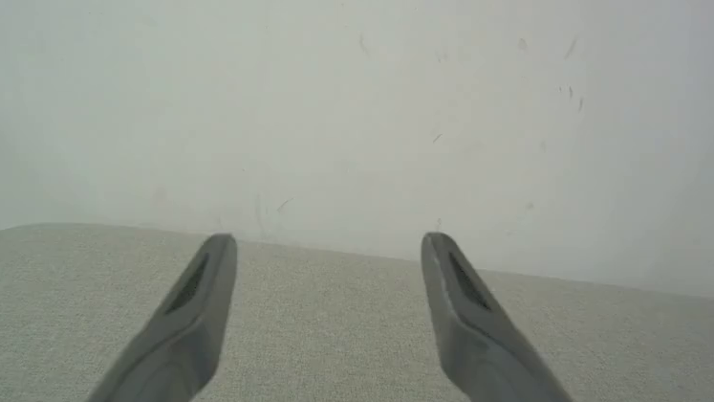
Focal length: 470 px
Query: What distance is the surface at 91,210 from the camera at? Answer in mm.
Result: 679mm
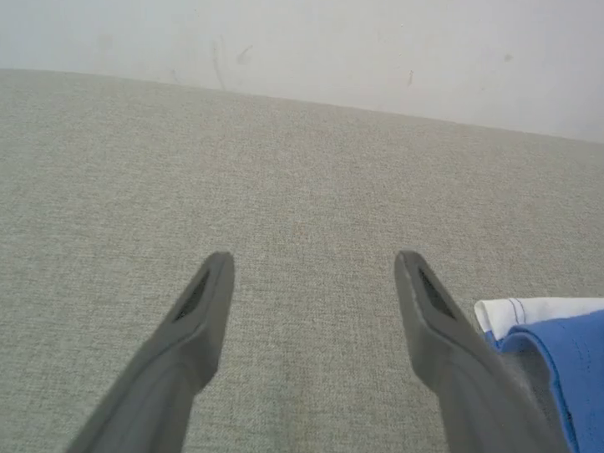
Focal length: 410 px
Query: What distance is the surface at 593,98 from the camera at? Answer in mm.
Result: 565mm
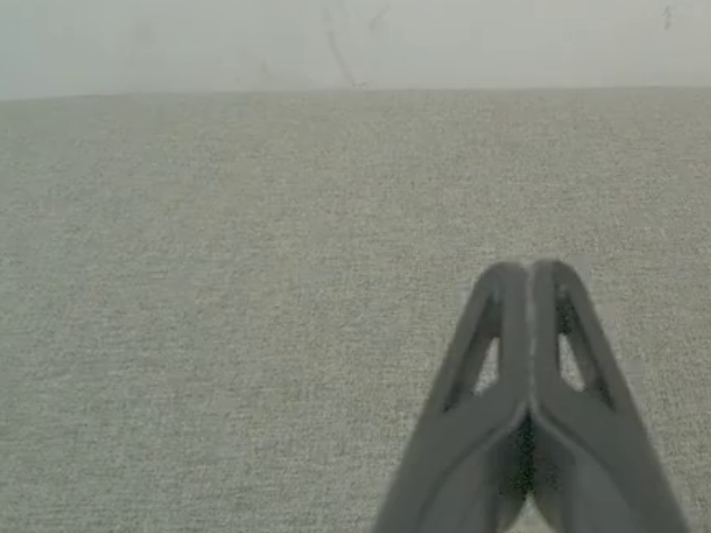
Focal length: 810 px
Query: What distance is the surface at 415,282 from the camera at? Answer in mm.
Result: 323mm
